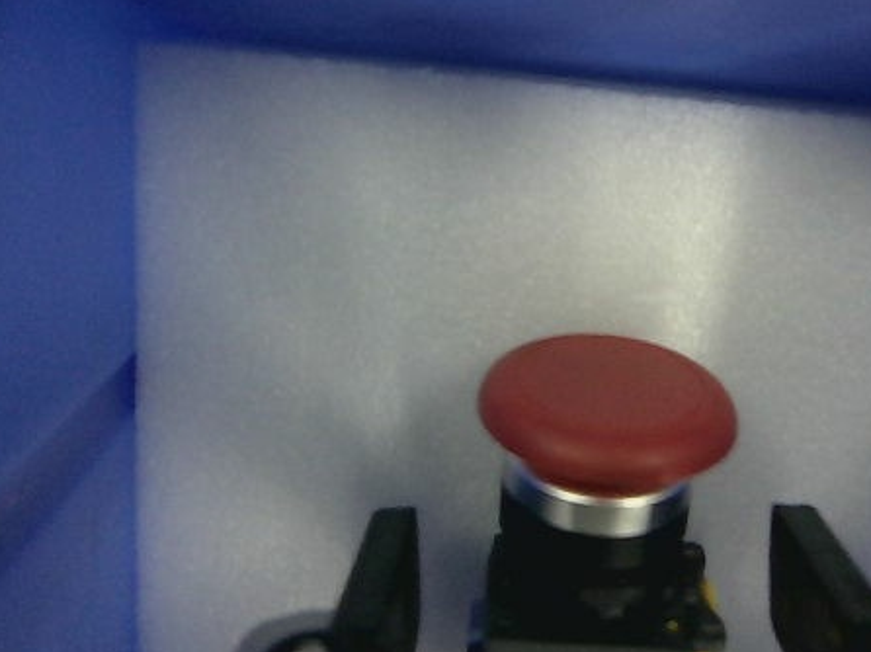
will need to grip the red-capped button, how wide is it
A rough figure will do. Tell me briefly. The real width of the red-capped button is roughly 4 cm.
